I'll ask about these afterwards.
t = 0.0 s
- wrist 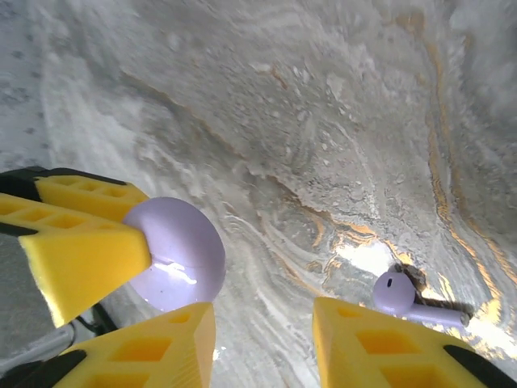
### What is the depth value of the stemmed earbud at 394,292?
11.9 centimeters

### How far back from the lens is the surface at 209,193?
21.0 centimeters

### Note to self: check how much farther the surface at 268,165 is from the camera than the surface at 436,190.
5.5 centimeters

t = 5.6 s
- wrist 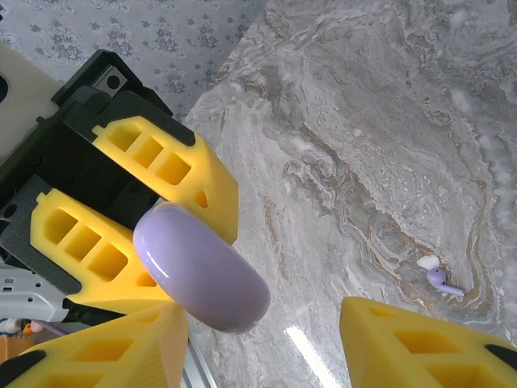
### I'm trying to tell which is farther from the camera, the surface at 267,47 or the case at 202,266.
the surface at 267,47

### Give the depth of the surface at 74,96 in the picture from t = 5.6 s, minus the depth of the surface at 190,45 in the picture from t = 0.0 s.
-6.4 centimeters

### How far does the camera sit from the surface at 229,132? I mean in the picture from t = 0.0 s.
18.3 centimeters

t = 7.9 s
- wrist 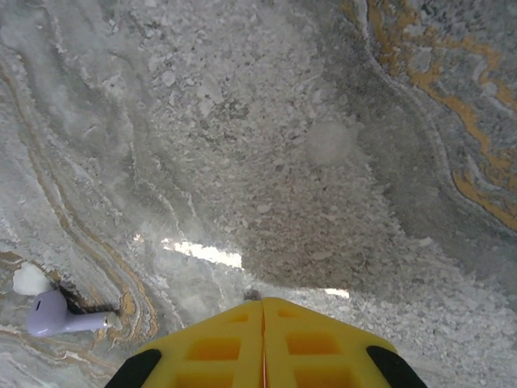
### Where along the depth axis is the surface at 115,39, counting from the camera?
8.7 centimeters

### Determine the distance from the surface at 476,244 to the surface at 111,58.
11.5 centimeters

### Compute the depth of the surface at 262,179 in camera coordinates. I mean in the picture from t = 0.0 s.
17.2 centimeters

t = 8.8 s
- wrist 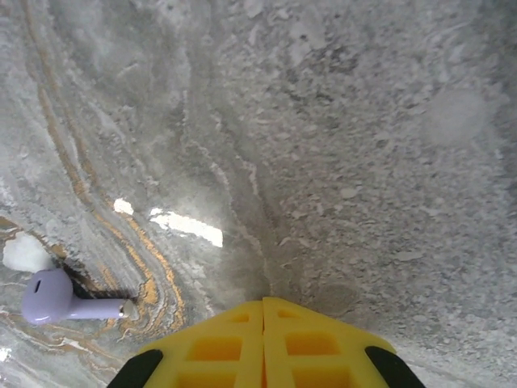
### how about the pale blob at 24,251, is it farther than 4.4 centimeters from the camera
yes

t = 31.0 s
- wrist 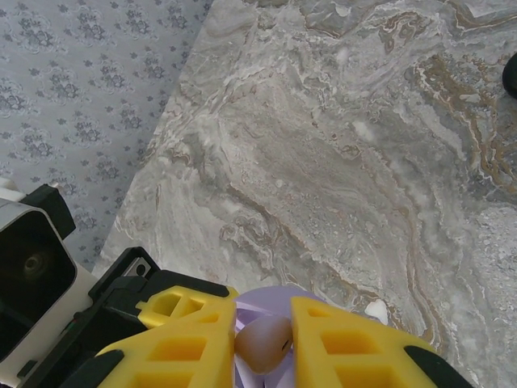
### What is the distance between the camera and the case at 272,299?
10.5 centimeters

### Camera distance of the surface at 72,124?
58.4 centimeters

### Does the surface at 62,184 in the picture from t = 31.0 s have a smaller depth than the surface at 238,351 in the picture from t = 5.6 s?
no

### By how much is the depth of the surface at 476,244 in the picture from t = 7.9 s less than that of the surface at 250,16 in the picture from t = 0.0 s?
6.8 centimeters

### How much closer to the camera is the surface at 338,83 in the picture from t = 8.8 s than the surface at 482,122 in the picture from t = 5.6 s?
25.0 centimeters

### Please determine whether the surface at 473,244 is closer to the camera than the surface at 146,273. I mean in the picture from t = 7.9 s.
yes

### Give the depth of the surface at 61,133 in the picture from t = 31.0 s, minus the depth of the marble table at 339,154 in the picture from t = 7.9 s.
48.9 centimeters

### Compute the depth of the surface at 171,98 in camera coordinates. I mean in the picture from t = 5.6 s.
68.0 centimeters

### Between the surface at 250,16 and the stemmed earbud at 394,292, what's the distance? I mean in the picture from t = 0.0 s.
14.1 centimeters

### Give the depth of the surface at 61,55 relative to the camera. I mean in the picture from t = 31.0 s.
54.0 centimeters

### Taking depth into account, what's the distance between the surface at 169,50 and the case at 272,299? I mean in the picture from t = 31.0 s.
67.8 centimeters

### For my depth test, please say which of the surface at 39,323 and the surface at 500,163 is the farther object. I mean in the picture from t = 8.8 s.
the surface at 39,323

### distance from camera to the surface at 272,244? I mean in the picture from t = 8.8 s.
8.5 centimeters

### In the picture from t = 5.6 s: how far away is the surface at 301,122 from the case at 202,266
40.4 centimeters

